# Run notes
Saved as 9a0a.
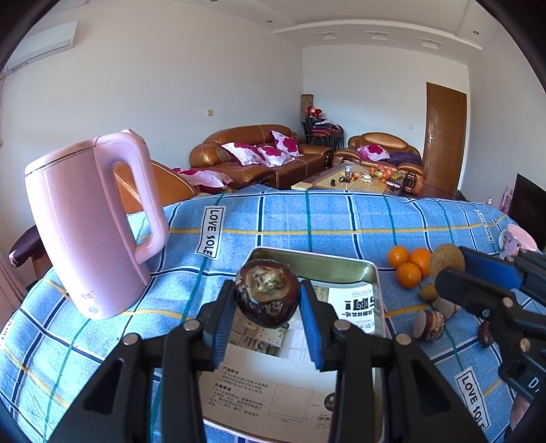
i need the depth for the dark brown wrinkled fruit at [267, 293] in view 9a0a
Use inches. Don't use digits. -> four inches
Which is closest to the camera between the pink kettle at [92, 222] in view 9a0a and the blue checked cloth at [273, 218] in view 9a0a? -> the pink kettle
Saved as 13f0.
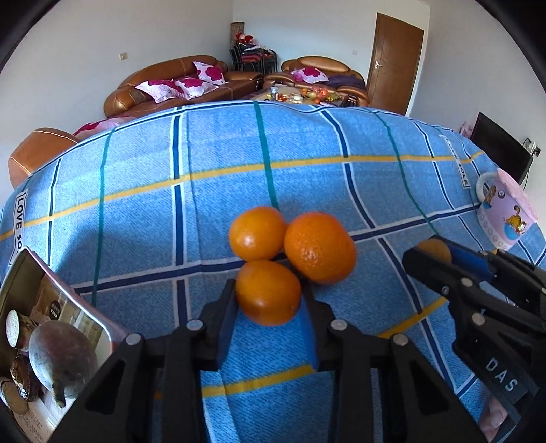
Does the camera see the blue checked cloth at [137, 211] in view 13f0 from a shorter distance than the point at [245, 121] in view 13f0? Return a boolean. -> true
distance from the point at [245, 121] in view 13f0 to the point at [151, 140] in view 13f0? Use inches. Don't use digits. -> four inches
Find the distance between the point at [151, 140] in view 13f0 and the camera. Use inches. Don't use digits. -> six inches
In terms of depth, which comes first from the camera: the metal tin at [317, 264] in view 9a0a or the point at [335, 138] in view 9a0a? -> the metal tin at [317, 264] in view 9a0a
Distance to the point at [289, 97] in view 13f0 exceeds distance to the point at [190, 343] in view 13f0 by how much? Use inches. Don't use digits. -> fifty-four inches
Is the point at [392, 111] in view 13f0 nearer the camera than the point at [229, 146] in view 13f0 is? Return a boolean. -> false
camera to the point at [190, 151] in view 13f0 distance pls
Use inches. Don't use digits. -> six inches
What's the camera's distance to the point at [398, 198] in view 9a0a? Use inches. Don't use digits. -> fourteen inches
